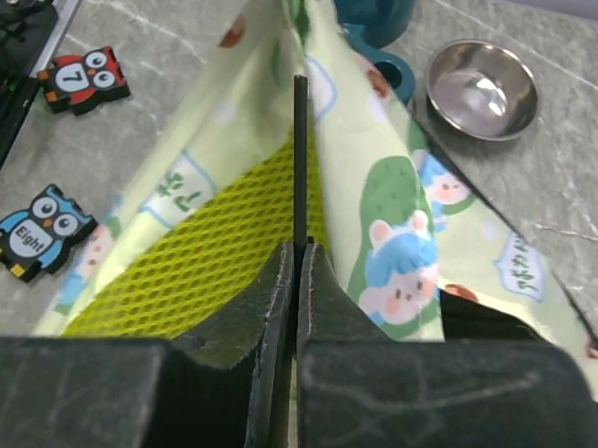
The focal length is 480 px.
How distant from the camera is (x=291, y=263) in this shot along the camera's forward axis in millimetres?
126

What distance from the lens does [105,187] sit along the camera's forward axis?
0.419 m

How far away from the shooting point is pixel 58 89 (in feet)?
1.402

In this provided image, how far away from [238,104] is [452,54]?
380 mm

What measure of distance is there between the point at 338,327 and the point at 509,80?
47.3cm

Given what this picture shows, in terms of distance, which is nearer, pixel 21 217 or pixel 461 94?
pixel 21 217

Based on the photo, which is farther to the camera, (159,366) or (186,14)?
(186,14)

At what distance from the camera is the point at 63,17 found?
475 mm

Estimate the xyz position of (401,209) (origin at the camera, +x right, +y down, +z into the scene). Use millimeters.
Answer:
(32, -5, 151)

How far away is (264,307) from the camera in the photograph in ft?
0.313

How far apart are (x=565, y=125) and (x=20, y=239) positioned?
0.524 m

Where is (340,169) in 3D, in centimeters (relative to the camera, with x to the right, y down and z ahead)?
(1.2, -1.6, 14.2)

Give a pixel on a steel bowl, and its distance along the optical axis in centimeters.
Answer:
[483, 89], 48.8 centimeters

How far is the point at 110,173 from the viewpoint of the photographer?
42.4cm

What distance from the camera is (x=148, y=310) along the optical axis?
6.77 inches

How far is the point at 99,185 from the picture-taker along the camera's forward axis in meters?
0.419

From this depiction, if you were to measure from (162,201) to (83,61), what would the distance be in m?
0.341

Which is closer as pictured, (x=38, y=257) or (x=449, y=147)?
(x=38, y=257)
